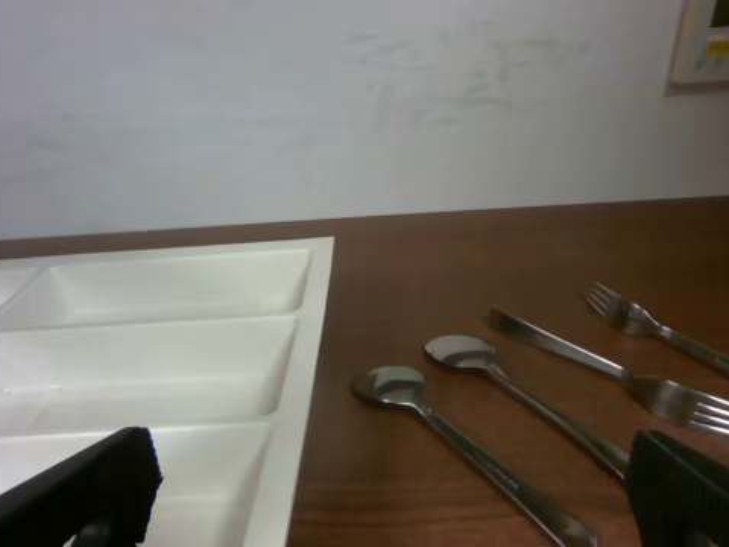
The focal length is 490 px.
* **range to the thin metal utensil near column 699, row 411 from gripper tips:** 302 mm
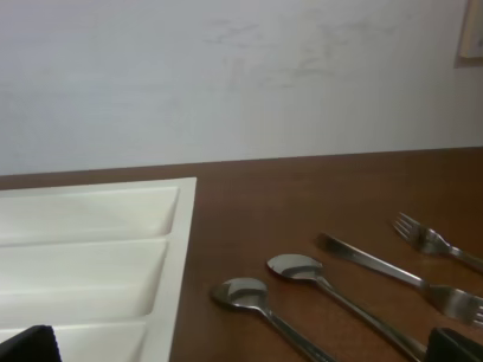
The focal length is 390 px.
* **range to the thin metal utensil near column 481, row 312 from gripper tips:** 302 mm
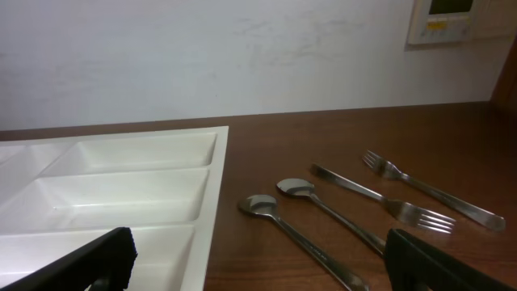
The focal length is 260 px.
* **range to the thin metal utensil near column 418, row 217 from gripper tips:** 300 mm
